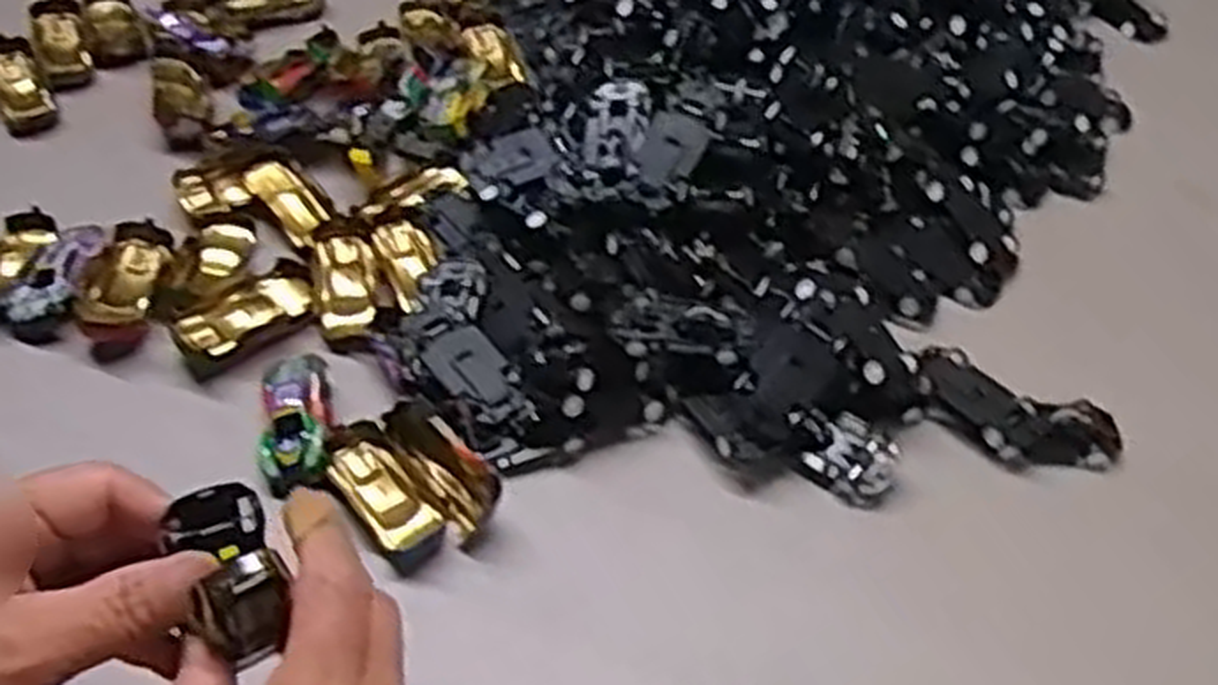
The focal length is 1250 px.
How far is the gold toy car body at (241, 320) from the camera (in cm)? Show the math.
Opposite edges: (180, 354), (309, 283)
True size: about 6.7 cm
Apparent size = sqrt((309 - 180)^2 + (354 - 283)^2) = 147 px
Distance = focal length * true size / apparent size = 1250 * 6.7 / 147 = 57.0 cm
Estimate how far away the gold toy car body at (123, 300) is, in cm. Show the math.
Opposite edges: (149, 219), (99, 363)
True size: about 7.0 cm
Apparent size = sqrt((149 - 99)^2 + (363 - 219)^2) = 152 px
Distance = focal length * true size / apparent size = 1250 * 7.0 / 152 = 57.6 cm
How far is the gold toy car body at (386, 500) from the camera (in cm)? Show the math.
Opposite edges: (339, 449), (432, 557)
True size: about 5.8 cm
Apparent size = sqrt((432 - 339)^2 + (557 - 449)^2) = 143 px
Distance = focal length * true size / apparent size = 1250 * 5.8 / 143 = 50.7 cm
